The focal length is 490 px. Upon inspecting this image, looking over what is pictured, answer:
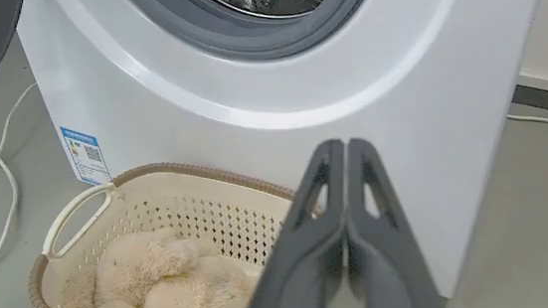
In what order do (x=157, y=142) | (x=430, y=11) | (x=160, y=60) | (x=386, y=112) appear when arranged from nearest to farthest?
1. (x=430, y=11)
2. (x=386, y=112)
3. (x=160, y=60)
4. (x=157, y=142)

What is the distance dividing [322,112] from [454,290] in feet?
0.966

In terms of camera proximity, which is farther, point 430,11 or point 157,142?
point 157,142

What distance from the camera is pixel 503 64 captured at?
39.2cm

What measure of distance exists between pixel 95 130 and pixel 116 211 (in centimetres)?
13.8

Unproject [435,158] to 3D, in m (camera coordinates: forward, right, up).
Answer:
(0.485, 0.164, -0.004)

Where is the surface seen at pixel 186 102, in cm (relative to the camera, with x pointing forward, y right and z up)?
(60.9, -10.6, 6.3)

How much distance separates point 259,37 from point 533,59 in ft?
2.138

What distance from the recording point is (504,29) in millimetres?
374

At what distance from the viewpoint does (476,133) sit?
44.5cm

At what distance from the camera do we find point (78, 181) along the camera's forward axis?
0.880 metres

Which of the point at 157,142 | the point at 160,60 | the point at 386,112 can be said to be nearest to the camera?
the point at 386,112

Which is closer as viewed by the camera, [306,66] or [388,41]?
[388,41]

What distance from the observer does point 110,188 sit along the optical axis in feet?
2.097

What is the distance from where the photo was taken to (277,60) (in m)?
0.529

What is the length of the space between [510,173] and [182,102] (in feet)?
1.923

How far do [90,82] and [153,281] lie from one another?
0.892 feet

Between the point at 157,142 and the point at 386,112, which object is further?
the point at 157,142

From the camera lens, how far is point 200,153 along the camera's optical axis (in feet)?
2.134

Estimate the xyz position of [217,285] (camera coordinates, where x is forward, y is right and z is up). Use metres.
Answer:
(0.568, -0.063, -0.147)

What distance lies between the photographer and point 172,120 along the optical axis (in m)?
0.633

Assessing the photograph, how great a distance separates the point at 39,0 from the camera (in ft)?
2.006

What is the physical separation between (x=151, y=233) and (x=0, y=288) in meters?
0.275
